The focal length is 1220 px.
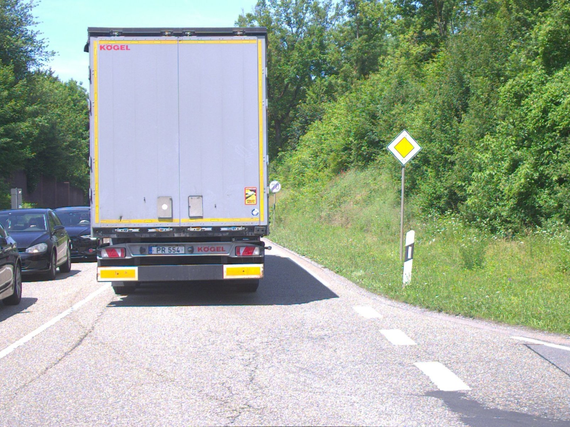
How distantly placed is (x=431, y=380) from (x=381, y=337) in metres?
3.30

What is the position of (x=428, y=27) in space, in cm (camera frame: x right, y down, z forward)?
(674, -870, 5752)

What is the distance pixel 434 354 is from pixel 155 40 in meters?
6.80

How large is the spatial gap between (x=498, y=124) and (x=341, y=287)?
12777mm

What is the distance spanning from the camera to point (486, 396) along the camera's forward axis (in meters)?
9.97

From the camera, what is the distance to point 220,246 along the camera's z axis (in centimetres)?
2055

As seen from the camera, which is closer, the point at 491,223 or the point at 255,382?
the point at 255,382

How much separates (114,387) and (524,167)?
21383mm

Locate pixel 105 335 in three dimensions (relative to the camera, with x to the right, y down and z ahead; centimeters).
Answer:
(-211, 142, 1436)

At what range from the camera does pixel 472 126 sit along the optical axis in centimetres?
4013

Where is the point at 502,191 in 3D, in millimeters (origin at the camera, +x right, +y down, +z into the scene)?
(5380, -545, 30246)

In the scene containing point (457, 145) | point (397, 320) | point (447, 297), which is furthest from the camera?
point (457, 145)

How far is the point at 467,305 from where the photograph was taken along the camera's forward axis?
653 inches

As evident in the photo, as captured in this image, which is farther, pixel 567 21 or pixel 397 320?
pixel 567 21

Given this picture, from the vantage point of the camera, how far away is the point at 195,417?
8931mm

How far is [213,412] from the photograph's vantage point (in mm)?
9106

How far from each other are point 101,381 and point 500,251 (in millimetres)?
18558

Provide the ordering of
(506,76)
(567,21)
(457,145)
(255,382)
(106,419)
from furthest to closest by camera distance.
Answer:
1. (457,145)
2. (506,76)
3. (567,21)
4. (255,382)
5. (106,419)

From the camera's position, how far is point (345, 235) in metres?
41.7

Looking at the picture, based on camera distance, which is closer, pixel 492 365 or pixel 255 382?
pixel 255 382

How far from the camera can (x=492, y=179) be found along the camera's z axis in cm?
3075

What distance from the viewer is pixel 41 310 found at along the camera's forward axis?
57.7 feet

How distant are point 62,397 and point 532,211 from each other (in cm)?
2100
